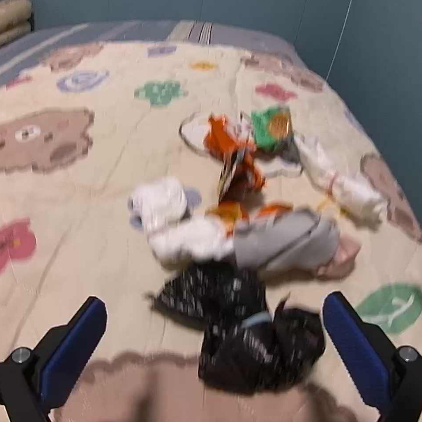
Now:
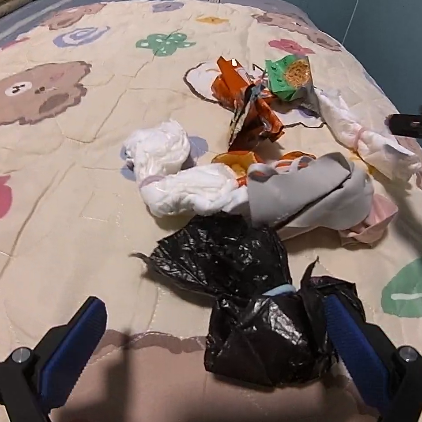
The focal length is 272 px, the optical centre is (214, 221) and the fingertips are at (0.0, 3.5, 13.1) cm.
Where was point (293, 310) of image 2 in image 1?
[268, 335]
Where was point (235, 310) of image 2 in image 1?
[222, 334]
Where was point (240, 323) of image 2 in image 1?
[224, 345]
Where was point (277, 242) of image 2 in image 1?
[255, 283]
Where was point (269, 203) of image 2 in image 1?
[250, 253]
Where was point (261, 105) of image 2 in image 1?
[247, 162]
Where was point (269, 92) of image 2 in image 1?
[254, 146]
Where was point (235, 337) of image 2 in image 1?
[220, 355]
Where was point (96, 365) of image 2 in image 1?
[117, 379]
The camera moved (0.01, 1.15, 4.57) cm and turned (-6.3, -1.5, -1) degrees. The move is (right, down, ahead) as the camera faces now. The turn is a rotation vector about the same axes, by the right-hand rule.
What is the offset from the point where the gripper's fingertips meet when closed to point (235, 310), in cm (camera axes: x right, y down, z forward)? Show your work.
In image 1: (222, 334)
Lens distortion: small
With the camera's turn undone = (222, 334) rotated by (6.3, 1.5, 1) degrees = (227, 301)
Shift in y = 301 - 310 = -9 px, too small to triangulate
Depth ~ 12.2 cm
Right of the camera ~ 1.0 cm
Down from the camera ~ 4.2 cm
Offset = (right, down, depth) - fingertips = (1.0, 4.2, 12.2) - (0.0, 3.5, 13.1) = (1.0, 0.7, -0.9) cm
If I closed now, would that point be between the fingertips? yes
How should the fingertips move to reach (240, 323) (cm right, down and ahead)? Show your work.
In image 1: (224, 345)
Lens distortion: too large to triangulate
Depth ~ 11.3 cm
Right of the camera ~ 1.2 cm
Down from the camera ~ 4.5 cm
Offset = (right, down, depth) - fingertips = (1.2, 4.5, 11.3) - (0.0, 3.5, 13.1) = (1.2, 1.0, -1.8) cm
If I closed now, would that point be between the fingertips? yes
